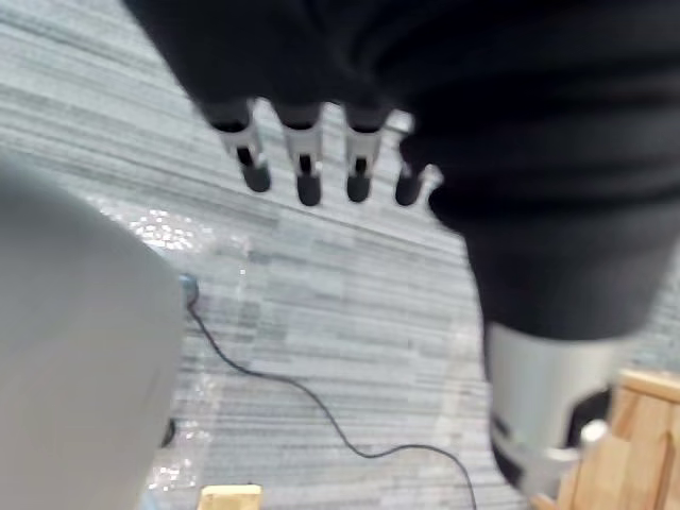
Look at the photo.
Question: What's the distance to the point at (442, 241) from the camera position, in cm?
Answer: 73.8 centimetres

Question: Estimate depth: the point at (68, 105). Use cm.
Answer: 48.3 centimetres

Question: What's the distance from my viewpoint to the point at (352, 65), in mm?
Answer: 62 millimetres

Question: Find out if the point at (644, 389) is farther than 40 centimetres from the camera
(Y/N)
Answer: Y

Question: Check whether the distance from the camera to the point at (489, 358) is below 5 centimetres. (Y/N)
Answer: N

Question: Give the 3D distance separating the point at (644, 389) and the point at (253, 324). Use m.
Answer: 0.833 metres

